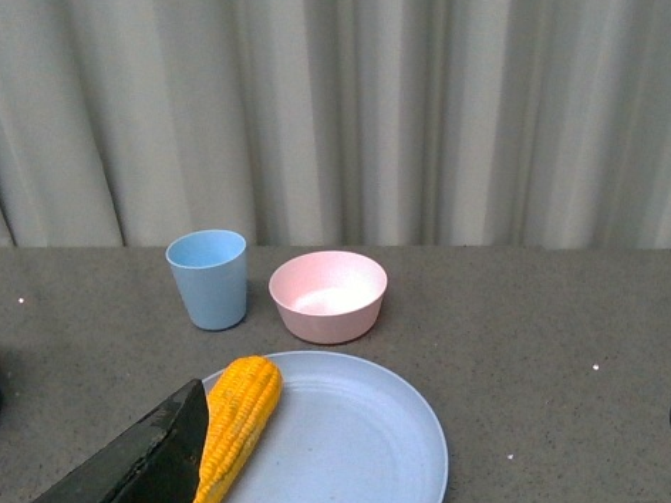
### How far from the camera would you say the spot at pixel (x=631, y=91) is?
Approximately 633 mm

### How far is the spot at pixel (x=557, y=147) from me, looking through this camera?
Approximately 669 mm

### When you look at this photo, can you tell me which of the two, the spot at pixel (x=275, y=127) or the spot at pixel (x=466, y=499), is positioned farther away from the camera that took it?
The spot at pixel (x=275, y=127)

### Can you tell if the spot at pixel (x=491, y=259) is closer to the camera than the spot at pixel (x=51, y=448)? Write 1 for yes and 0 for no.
0

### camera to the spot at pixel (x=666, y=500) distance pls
Approximately 376 mm

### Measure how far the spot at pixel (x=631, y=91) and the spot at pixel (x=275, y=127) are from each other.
Approximately 420 mm

